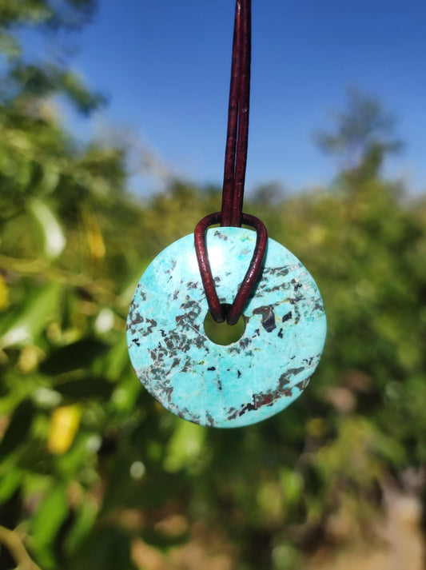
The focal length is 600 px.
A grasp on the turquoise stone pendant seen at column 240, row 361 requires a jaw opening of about 40 mm.
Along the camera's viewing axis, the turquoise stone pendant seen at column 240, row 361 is 120 mm out.
